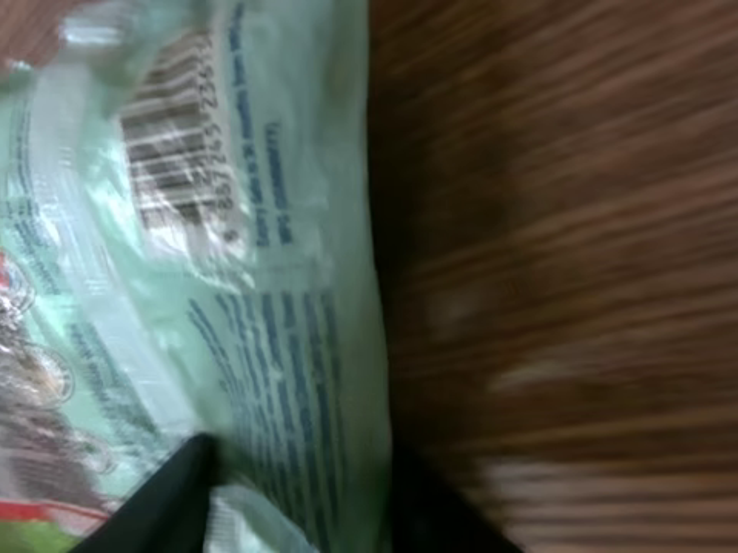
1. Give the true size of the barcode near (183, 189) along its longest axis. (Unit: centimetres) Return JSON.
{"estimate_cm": 2.7}
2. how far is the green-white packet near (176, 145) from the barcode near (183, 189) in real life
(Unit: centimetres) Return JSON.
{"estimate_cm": 0.6}
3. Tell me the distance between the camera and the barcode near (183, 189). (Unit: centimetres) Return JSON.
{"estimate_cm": 6.6}
